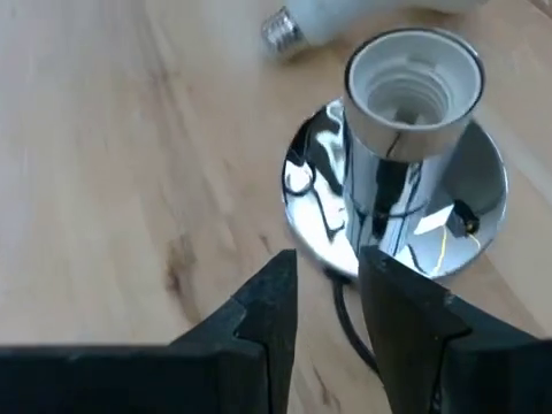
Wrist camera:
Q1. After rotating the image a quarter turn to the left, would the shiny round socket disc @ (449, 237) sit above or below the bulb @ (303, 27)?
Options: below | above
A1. above

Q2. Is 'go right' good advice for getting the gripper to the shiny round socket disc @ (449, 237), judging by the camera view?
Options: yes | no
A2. yes

